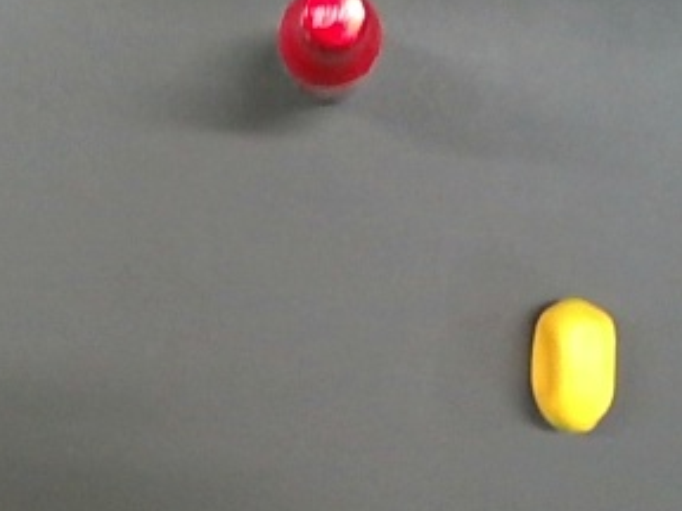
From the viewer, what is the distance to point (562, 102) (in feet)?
1.872

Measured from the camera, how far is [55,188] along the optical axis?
55.9 cm

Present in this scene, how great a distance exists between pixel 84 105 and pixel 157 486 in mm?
245

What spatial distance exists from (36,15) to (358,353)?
286 mm

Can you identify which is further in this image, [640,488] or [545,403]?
[640,488]

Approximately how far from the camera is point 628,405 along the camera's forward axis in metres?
0.592

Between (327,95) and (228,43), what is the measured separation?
0.068m

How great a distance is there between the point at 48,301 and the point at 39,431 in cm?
8.5

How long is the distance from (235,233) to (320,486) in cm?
17.3

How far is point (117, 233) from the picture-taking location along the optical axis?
563mm

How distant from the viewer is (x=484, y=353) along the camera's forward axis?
1.913 ft

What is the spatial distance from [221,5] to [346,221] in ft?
0.495

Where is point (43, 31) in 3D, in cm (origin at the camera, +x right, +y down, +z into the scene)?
(-18.0, -13.5, 55.0)

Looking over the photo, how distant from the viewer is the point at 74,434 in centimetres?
57.4

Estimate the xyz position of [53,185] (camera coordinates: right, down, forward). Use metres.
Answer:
(-0.178, -0.043, 0.559)

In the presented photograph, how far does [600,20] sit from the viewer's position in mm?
567

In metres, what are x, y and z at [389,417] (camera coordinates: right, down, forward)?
(0.031, 0.104, 0.584)

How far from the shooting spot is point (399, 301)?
577 millimetres

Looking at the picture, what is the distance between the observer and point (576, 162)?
574 mm
